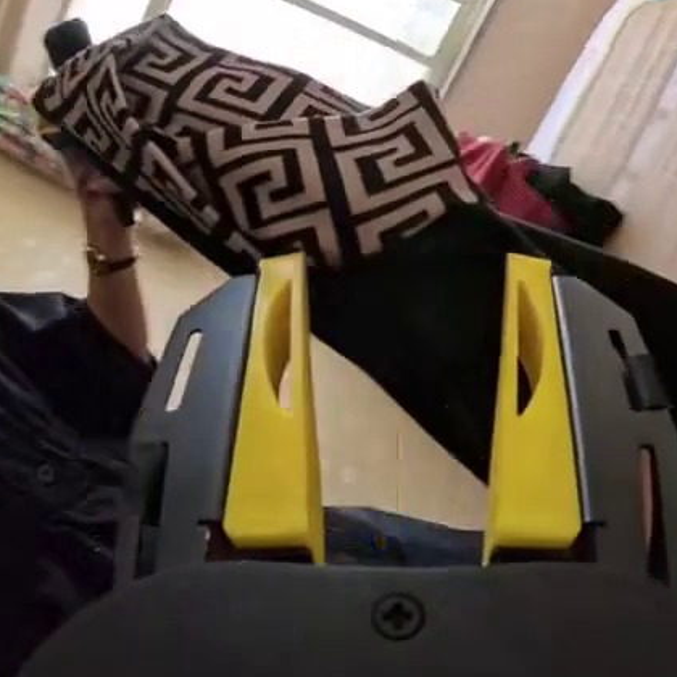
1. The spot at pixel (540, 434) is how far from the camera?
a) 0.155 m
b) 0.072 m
b
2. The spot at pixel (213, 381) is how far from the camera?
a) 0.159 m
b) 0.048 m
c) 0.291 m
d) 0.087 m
d
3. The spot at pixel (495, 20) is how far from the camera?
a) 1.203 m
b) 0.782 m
a
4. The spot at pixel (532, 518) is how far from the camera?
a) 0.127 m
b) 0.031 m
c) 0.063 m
c
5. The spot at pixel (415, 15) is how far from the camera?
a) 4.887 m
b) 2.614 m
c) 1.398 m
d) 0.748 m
c
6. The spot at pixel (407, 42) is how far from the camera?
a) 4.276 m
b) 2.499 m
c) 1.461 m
c
